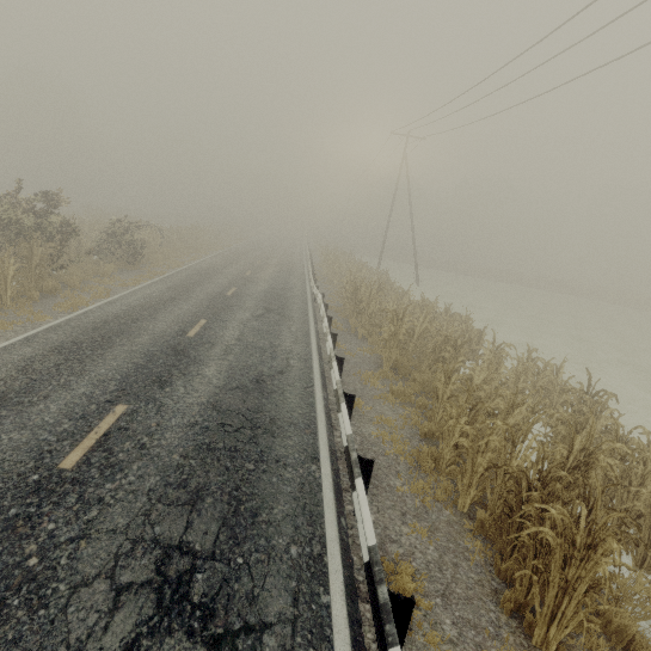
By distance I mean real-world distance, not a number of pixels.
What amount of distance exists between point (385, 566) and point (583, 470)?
317 cm

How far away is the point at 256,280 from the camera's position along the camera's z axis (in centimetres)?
2093

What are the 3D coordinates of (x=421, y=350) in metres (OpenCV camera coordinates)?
(3.26, 0.85, 13.40)

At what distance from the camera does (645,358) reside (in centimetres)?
2337

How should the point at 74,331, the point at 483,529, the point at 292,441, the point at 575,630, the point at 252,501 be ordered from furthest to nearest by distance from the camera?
the point at 74,331 → the point at 292,441 → the point at 483,529 → the point at 252,501 → the point at 575,630

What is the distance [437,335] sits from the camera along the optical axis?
46.5 feet

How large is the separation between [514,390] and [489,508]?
5.68m

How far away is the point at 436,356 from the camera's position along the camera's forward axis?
11.8 m

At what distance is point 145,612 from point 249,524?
1.45 metres

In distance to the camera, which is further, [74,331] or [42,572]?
[74,331]

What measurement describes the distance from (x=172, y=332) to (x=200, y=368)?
2536 mm

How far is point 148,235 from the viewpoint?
76.6 feet

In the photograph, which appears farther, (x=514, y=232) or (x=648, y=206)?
(x=514, y=232)

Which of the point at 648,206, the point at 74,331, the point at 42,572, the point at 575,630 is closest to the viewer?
the point at 42,572

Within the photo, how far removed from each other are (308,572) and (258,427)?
292cm

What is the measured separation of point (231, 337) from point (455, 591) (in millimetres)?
8273

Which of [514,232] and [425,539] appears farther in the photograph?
[514,232]

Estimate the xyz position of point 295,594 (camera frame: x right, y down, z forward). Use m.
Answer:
(-0.33, 2.83, 4.16)

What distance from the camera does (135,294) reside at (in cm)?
1425
